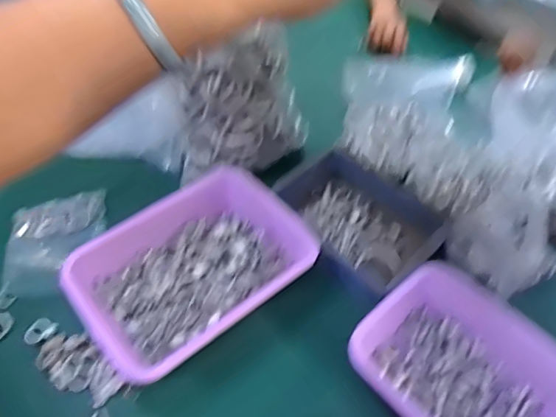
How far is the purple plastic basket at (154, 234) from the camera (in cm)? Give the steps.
Opposite edges: (91, 339), (281, 200)
Real span ≈ 34.1 cm
Span in pixels = √((281 - 91)² + (339 - 200)²) = 235 px
Focal length ≈ 460 px
Distance = focal length · real span / span in pixels = 460 · 34.1 / 235 = 66.7 cm
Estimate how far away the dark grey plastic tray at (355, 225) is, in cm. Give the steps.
Opposite edges: (301, 163), (401, 282)
Real span ≈ 24.5 cm
Span in pixels = √((401 - 301)² + (282 - 163)²) = 155 px
Distance = focal length · real span / span in pixels = 460 · 24.5 / 155 = 72.7 cm
